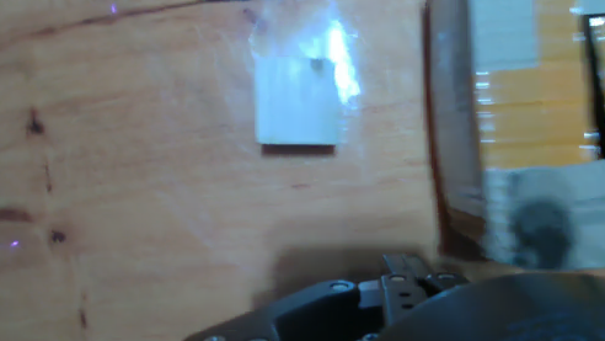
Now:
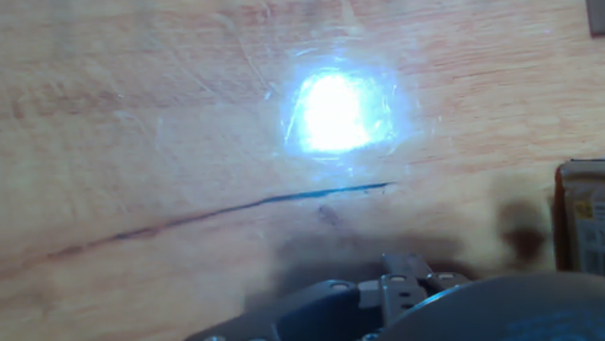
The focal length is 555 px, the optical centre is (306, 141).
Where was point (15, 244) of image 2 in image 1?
[3, 23]
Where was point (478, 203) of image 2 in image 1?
[367, 11]
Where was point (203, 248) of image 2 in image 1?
[151, 34]
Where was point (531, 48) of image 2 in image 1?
out of view
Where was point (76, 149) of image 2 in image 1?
out of view
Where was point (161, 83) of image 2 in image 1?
out of view
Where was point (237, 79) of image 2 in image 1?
out of view
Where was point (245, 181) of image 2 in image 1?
out of view
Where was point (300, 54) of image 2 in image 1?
out of view
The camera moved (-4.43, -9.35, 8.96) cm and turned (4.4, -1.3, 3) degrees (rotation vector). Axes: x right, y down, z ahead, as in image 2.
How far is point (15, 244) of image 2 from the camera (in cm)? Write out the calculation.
In image 1: (3, 23)
Lens distortion: small
Without the rotation = (3, 23) rotated by (-4.4, 1.3, -3) degrees = (18, 83)
Shift in y = 83 - 244 = -161 px
Pixels from centre = 83 - 141 = -58 px
Depth = (focal length · move down - pixels from centre · move ahead) / shift = (555 · (-9.35) - (-58) · 8.96) / (-161) = (-5189.25 - (-519.68)) / (-161) = -4669.57 / (-161) = 29.0 cm
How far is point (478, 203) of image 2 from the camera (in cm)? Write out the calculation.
In image 1: (367, 11)
Lens distortion: small
Without the rotation = (367, 11) rotated by (-4.4, 1.3, -3) degrees = (373, 52)
Shift in y = 52 - 203 = -151 px
Pixels from centre = 52 - 141 = -89 px
Depth = (focal length · move down - pixels from centre · move ahead) / shift = (555 · (-9.35) - (-89) · 8.96) / (-151) = (-5189.25 - (-797.44)) / (-151) = -4391.81 / (-151) = 29.1 cm
